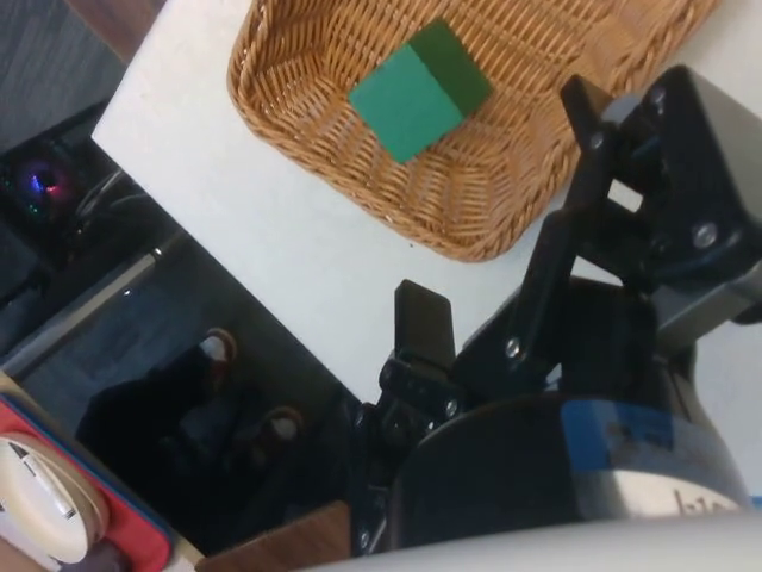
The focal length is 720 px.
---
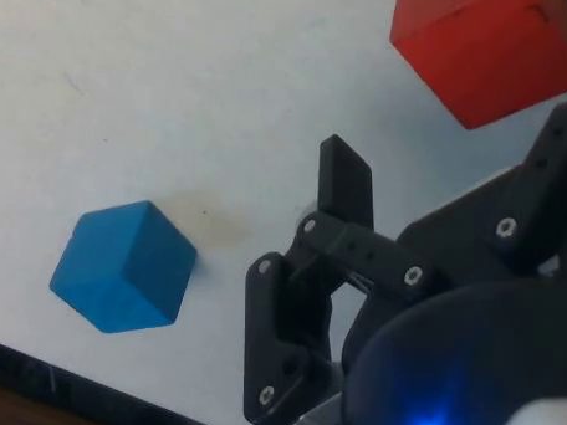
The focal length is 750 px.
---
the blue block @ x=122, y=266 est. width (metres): 0.07
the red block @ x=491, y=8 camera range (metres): 0.23
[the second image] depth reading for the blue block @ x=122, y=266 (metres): 0.38
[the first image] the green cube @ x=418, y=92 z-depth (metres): 0.38
